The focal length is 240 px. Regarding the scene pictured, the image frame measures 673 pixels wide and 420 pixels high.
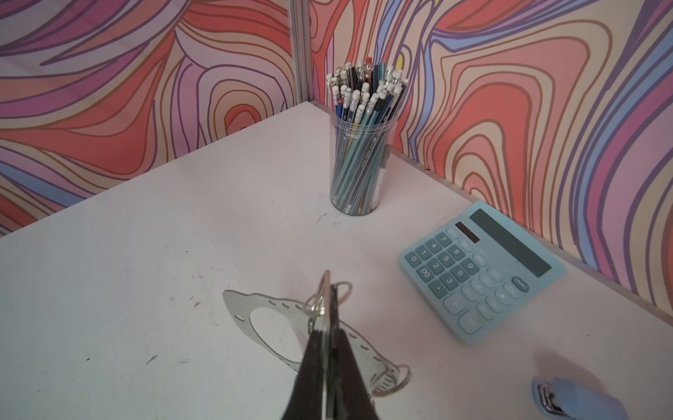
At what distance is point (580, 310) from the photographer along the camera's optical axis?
10.99 inches

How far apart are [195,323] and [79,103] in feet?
1.35

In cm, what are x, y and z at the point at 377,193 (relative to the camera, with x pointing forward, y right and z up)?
(35.8, 8.0, 2.3)

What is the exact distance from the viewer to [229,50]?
493 millimetres

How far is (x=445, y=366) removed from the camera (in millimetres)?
247

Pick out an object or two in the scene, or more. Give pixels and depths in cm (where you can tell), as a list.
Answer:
- key ring [326, 298]
- calculator [481, 273]: 28.6 cm

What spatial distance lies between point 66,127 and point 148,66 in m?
0.17

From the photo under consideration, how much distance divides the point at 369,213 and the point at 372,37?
311mm

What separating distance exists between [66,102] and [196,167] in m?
0.21

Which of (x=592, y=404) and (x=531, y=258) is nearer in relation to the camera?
(x=592, y=404)

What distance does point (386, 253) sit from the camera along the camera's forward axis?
333 mm

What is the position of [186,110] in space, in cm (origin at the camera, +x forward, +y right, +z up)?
(50.7, -29.7, 20.0)

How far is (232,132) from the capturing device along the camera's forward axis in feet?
1.96

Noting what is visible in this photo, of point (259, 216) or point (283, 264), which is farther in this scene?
point (259, 216)

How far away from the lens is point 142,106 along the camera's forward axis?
0.46 meters

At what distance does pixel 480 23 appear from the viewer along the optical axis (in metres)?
0.31

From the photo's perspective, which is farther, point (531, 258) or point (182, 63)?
point (182, 63)

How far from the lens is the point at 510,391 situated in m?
0.23
